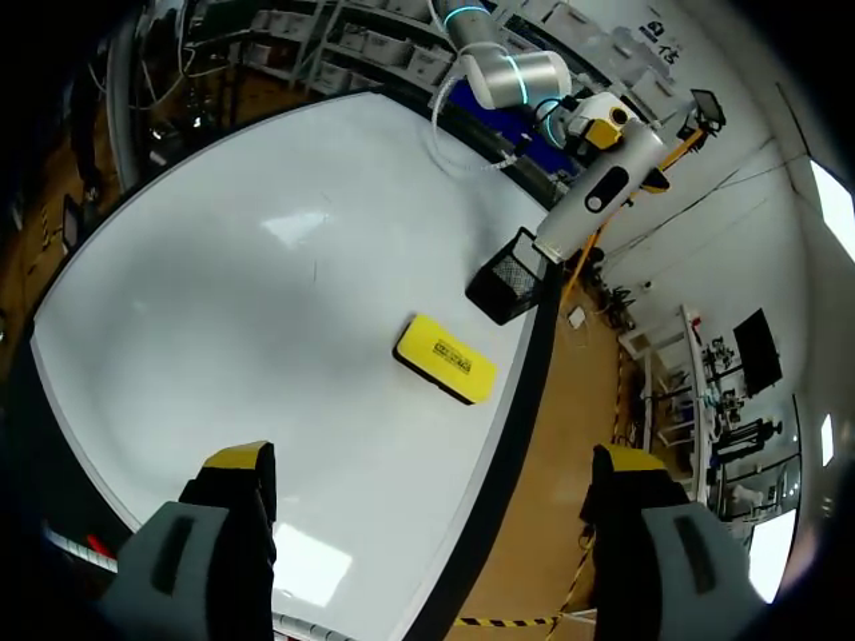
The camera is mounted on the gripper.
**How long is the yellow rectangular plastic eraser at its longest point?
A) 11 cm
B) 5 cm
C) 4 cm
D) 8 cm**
A

